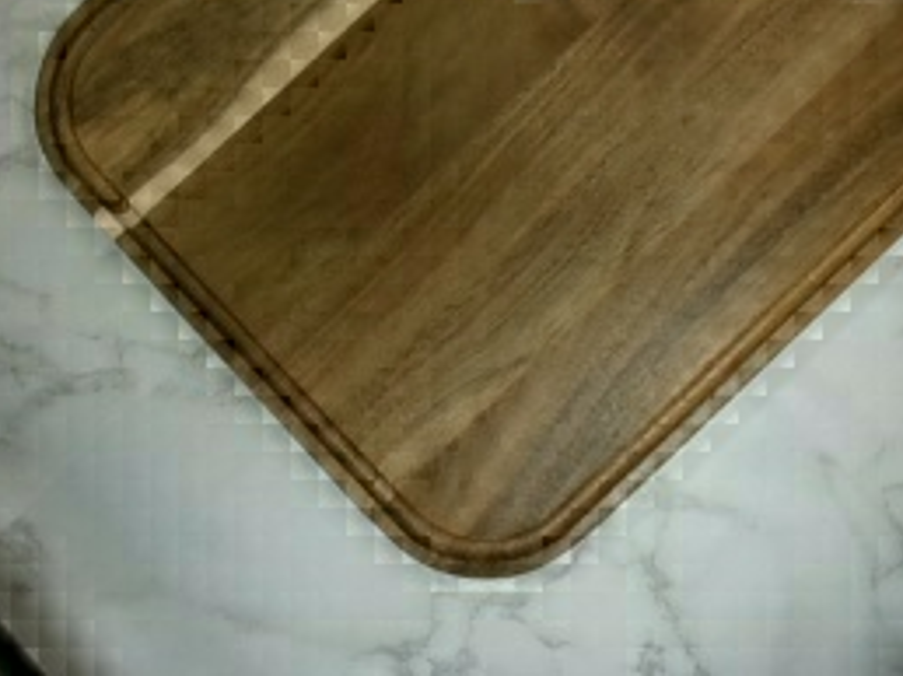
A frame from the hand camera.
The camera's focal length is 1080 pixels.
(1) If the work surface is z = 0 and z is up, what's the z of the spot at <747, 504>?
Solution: 0.000 m.
